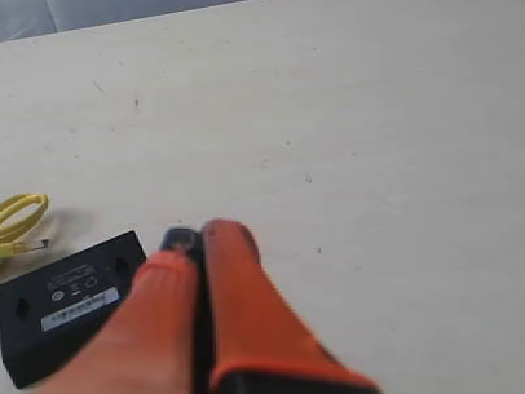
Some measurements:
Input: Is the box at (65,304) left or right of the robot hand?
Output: left
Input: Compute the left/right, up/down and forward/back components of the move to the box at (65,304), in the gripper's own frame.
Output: left 70 mm, then down 137 mm, then forward 169 mm
